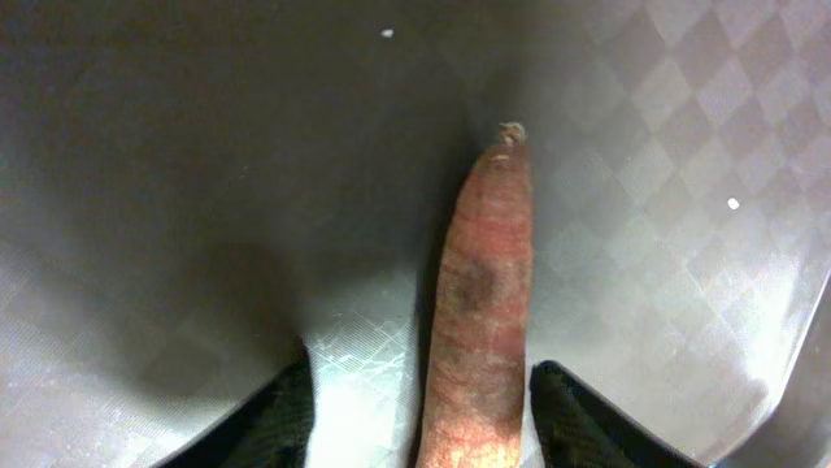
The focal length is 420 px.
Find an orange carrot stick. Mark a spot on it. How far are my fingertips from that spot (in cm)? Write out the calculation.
Where the fingertips would meet: pixel (414, 384), depth ≈ 9.5 cm
Orange carrot stick: pixel (471, 433), depth ≈ 8.4 cm
Ahead = object depth − fingertip depth = 8.4 − 9.5 = -1.1 cm
Right of the fingertips ≈ 1.2 cm
Down from the fingertips ≈ 0.6 cm
Total distance = √(ahead² + right² + down²) = √((-1.1)² + 1.2² + 0.6²) = 1.7 cm
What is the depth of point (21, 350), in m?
0.078
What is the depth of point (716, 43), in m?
0.090
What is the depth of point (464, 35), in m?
0.077
